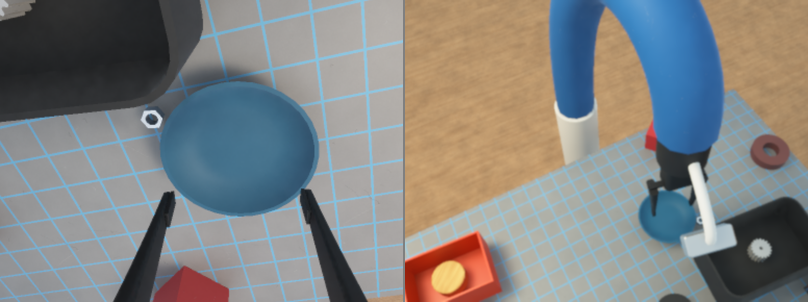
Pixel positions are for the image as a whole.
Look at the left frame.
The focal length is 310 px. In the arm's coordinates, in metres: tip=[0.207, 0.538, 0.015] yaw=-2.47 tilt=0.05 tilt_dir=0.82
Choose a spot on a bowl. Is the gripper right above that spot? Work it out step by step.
Bowl: at (239, 149)
Spot straight below the gripper: (241, 129)
Offset right in the picture ≈ -0.001 m
Offset up in the picture ≈ -0.016 m
Picture right, in the arm's axes = (cos(yaw), sin(yaw)) = (cos(-2.47), sin(-2.47)) = (-0.783, -0.622)
Picture up, in the arm's axes = (-sin(yaw), cos(yaw)) = (0.622, -0.783)
Move = offset right * picture right + offset up * picture up = -0.001 * (-0.783, -0.622) + (-0.016) * (0.622, -0.783) = (-0.009, 0.013) m
Goal = tip + move = (0.207, 0.538) + (-0.009, 0.013) = (0.198, 0.551) m
Length of the move = sqrt((-0.009)^2 + 0.013^2) = 0.016 m
Lined up (within 0.02 m)? 0.016 < 0.02, so yes
